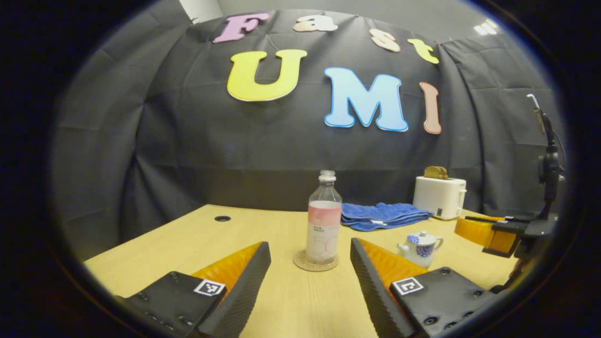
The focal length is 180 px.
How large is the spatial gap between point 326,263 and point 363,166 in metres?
0.477

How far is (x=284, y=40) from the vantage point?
2.155 feet

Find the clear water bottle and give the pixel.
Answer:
[323,216]

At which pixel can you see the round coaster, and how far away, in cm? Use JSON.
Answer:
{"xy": [315, 262], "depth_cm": 30.0}

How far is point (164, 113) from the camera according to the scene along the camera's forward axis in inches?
24.74

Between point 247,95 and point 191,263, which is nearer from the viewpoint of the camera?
point 191,263

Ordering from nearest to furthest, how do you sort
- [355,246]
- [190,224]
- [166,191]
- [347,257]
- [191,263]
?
1. [355,246]
2. [191,263]
3. [347,257]
4. [190,224]
5. [166,191]

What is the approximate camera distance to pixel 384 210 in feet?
1.925

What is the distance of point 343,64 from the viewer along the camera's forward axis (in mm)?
661

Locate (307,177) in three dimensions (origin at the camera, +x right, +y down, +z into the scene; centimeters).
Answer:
(2.6, 3.8, 66.9)

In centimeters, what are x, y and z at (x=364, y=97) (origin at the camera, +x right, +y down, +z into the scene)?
(27.7, -35.0, 65.7)

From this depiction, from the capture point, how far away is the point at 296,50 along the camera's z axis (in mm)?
658

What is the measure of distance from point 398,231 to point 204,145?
2.654ft

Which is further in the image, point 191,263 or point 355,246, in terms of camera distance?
point 191,263

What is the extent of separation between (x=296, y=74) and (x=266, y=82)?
0.139 metres

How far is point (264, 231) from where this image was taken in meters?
0.478

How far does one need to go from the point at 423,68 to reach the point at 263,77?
94.4cm

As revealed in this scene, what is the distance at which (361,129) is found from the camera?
2.172 feet

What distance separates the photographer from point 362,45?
0.669 metres
